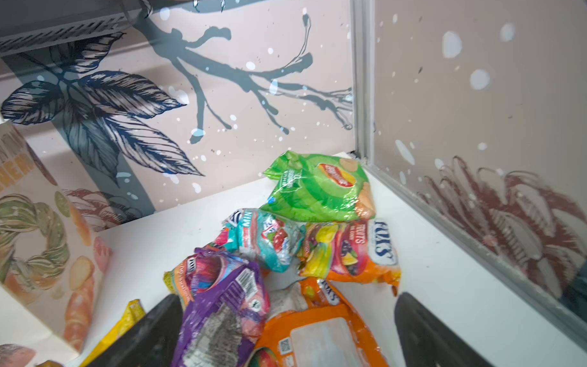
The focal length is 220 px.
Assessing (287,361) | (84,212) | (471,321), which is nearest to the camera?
(287,361)

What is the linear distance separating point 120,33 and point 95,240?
35.4 cm

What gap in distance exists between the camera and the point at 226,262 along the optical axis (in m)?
0.25

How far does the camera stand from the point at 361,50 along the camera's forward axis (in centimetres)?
47.7

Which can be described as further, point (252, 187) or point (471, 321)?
point (252, 187)

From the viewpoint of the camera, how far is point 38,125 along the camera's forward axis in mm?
410

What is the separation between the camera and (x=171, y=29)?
401 mm

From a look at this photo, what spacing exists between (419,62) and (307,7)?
24.8 centimetres

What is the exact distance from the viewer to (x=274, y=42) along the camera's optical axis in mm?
454

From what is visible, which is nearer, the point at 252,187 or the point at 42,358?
the point at 42,358

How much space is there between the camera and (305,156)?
1.377ft

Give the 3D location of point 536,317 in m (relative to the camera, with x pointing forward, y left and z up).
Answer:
(0.236, -0.258, -0.133)

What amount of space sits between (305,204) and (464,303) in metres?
0.23

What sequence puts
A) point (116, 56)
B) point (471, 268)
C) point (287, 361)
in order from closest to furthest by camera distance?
point (287, 361) → point (471, 268) → point (116, 56)

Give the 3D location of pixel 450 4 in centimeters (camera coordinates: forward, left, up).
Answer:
(28.2, -20.5, 21.9)

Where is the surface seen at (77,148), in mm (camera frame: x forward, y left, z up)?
(444, 457, 69)

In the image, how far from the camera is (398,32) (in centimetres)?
38.4

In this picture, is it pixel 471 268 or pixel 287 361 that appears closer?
pixel 287 361

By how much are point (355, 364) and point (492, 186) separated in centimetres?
28.8

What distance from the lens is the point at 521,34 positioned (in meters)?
0.23

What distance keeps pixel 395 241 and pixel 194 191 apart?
0.47 metres

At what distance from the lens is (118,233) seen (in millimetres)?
490

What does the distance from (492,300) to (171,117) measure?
1.980ft
